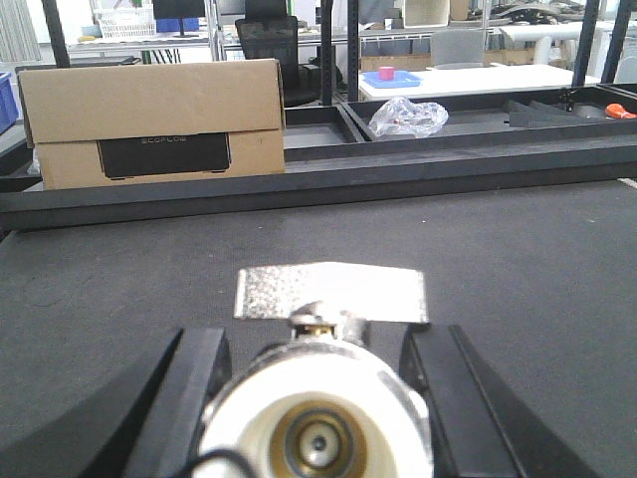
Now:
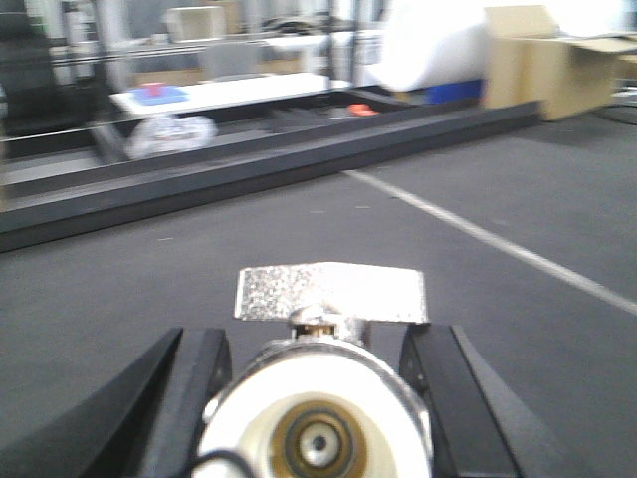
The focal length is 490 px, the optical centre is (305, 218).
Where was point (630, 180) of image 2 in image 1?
out of view
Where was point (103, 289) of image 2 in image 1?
[373, 256]
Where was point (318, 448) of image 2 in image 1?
moved
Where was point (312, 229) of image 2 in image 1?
[582, 236]
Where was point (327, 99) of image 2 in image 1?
[577, 95]
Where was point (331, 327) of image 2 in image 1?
moved
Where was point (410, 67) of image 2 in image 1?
out of view
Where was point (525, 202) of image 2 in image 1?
out of view
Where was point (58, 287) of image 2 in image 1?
[334, 247]
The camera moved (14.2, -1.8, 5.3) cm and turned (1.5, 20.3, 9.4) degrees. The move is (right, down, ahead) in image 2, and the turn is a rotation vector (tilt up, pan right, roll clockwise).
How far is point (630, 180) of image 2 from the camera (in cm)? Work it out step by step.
In image 1: out of view, so can't triangulate
Depth ~ 112.5 cm
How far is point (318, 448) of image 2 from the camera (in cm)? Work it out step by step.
In image 1: it moved, so can't triangulate
Depth ~ 10.3 cm
